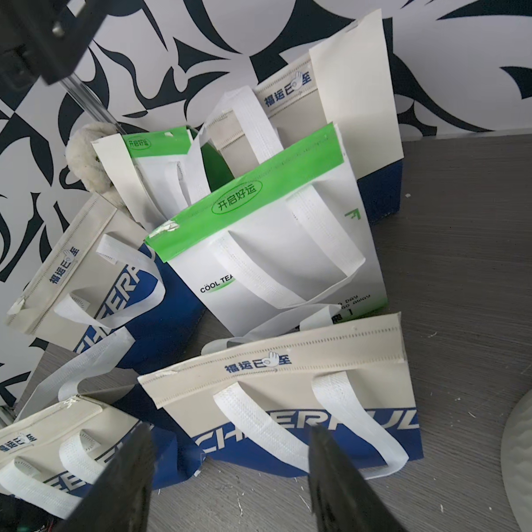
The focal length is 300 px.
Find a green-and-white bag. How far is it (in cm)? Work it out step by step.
Position in the image: (270, 248)
Edges: (201, 300), (364, 210)
Size in the image = √((364 − 201)² + (300 − 210)²) = 186 px
True size ≈ 17.4 cm
Distance = focal length × true size ÷ size in the image = 300 × 17.4 ÷ 186 = 28.1 cm
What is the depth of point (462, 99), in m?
0.45
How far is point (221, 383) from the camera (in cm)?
22.6
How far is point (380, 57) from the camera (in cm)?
28.9
